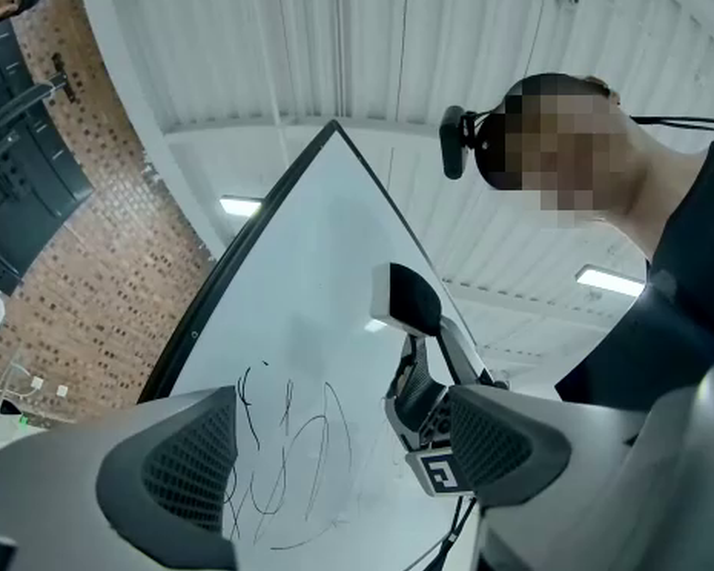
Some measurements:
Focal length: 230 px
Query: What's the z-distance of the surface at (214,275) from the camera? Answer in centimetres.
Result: 20.1 cm
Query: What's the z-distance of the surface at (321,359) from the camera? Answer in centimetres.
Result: 30.0 cm
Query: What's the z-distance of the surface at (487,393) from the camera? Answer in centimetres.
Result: 7.4 cm
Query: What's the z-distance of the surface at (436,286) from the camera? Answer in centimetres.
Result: 74.2 cm
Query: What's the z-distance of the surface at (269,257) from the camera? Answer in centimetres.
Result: 25.5 cm
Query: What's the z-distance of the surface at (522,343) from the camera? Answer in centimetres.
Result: 360.5 cm
